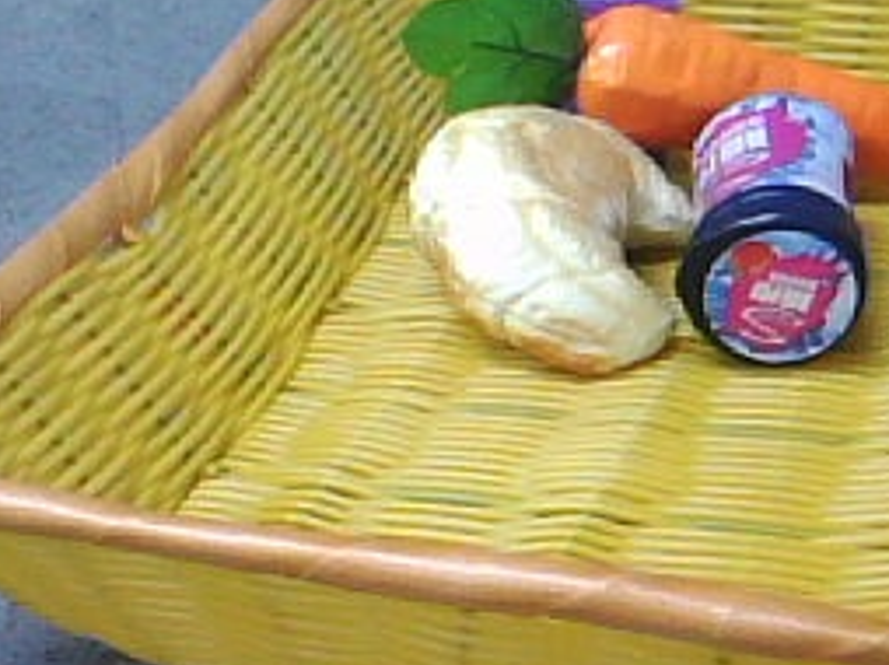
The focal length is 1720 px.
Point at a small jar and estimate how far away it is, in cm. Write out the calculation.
Pixel: (771, 281)
Edges: (698, 229), (855, 229)
Size in the image = 855 - 698 = 157 px
Actual size ≈ 4.0 cm
Distance from the camera = focal length × actual size / size in the image = 1720 × 4.0 / 157 = 43.8 cm
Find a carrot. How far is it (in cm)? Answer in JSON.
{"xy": [663, 71], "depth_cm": 51.1}
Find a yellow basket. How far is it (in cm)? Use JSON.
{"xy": [211, 428], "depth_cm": 44.2}
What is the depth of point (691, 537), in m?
0.403
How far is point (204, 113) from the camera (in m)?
0.501
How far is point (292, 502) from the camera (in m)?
0.422
